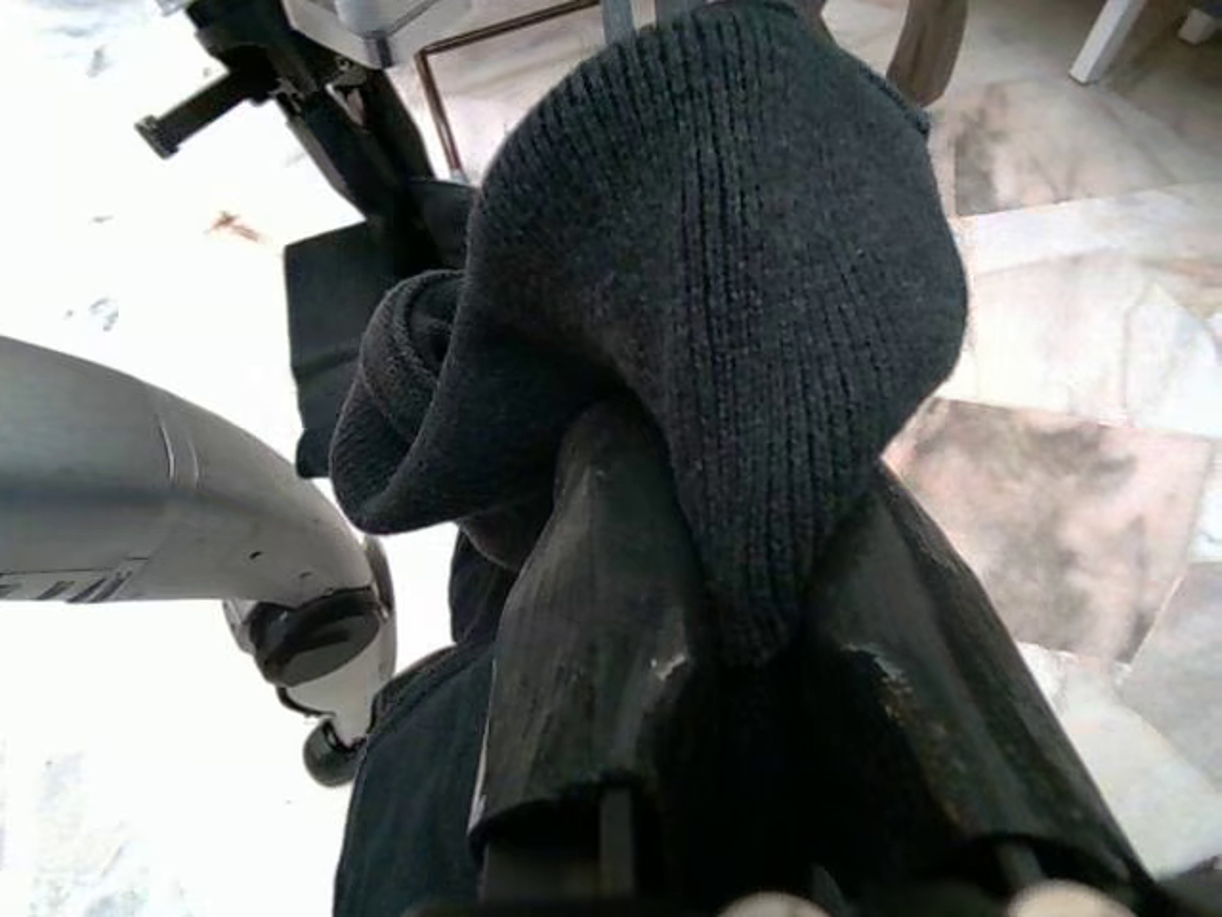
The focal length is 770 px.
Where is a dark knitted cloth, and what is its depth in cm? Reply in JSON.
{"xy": [711, 234], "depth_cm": 6.0}
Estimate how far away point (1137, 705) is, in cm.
74.4
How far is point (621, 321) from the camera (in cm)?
6.8
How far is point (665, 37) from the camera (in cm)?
6.3
